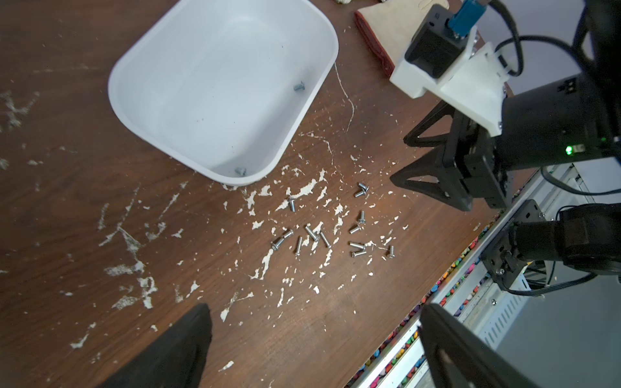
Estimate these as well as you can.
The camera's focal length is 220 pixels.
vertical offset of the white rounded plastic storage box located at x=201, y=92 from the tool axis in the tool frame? The up/down offset of the white rounded plastic storage box located at x=201, y=92 from the tool axis, in the gripper frame, is 6.9 centimetres up.
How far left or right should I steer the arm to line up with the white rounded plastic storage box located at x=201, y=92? The sideways correction needed to align the end effector with the white rounded plastic storage box located at x=201, y=92 is 13.9 centimetres left.
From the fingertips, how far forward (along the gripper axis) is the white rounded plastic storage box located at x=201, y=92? The along-axis distance from the fingertips to the white rounded plastic storage box located at x=201, y=92 works out to 23.3 centimetres.
